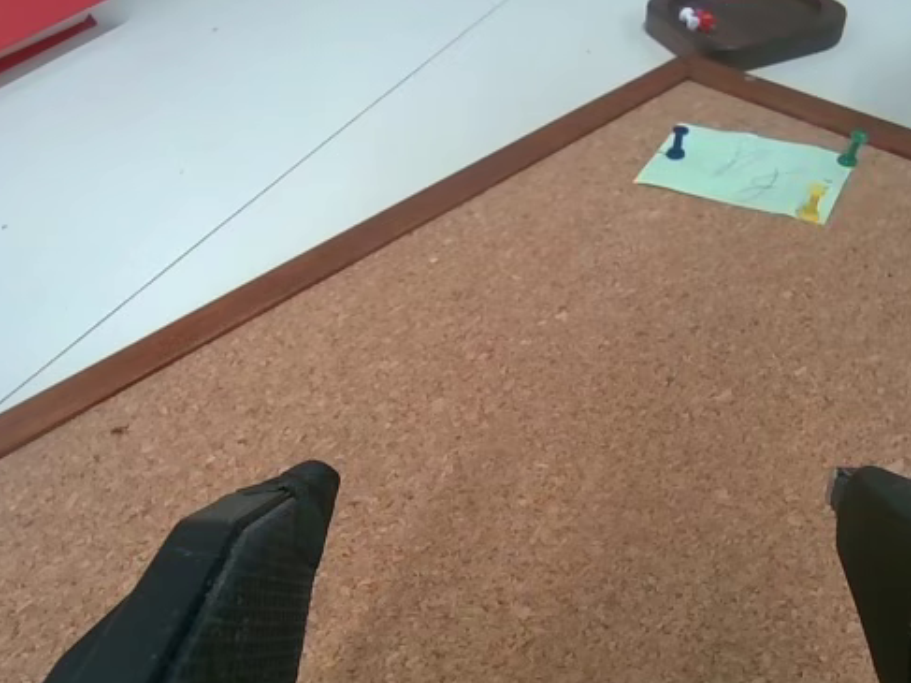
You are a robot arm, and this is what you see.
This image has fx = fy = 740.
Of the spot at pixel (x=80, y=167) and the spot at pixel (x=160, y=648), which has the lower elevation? It's the spot at pixel (x=80, y=167).
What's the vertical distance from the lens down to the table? The camera is at 17.1 centimetres.
